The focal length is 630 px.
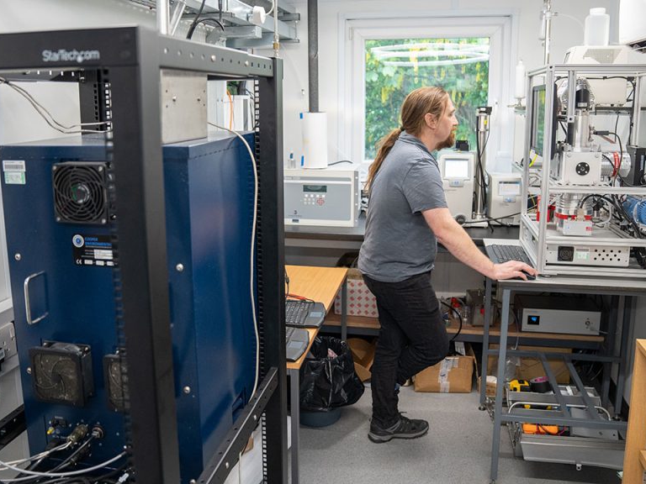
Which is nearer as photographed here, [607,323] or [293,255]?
[607,323]

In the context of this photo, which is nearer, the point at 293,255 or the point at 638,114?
the point at 638,114

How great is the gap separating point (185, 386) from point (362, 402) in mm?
2231

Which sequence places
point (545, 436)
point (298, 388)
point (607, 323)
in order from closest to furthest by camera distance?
point (298, 388) → point (545, 436) → point (607, 323)

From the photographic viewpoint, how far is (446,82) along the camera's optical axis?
4035 millimetres

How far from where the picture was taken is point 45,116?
1.45m

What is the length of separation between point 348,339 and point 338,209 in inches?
31.3

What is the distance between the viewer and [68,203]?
1.08 m

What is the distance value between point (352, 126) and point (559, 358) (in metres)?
1.91

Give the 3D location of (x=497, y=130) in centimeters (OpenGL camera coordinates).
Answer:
(108, 69, -395)

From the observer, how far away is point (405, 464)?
8.88 ft

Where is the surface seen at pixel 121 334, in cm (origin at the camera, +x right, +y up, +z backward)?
(-29, -13, -89)

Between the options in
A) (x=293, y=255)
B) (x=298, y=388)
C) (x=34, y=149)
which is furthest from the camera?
(x=293, y=255)

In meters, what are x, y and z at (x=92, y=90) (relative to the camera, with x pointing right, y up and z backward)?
(-0.60, 0.39, -1.62)

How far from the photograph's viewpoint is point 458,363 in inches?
132

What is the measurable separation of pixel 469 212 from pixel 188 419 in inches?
101

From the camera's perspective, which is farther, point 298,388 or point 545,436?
point 545,436

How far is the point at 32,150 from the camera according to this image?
110 cm

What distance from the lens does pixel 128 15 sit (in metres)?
2.35

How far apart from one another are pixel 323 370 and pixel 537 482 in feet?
3.20

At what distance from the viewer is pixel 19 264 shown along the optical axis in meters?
1.14

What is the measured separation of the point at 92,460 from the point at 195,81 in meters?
0.75

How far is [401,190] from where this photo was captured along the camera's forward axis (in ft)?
8.05
